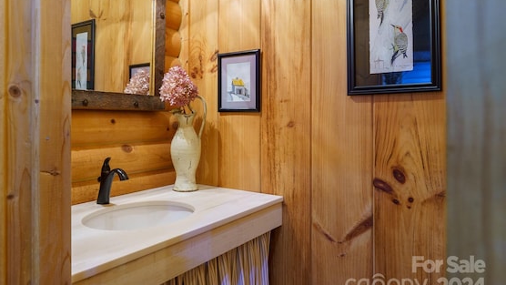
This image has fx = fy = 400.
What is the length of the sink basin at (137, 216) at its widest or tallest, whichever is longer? Around 1.5 feet
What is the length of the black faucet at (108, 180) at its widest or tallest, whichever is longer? Around 0.6 feet
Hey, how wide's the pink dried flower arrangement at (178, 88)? Around 0.5 feet
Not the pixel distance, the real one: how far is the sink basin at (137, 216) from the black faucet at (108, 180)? Around 0.6 feet
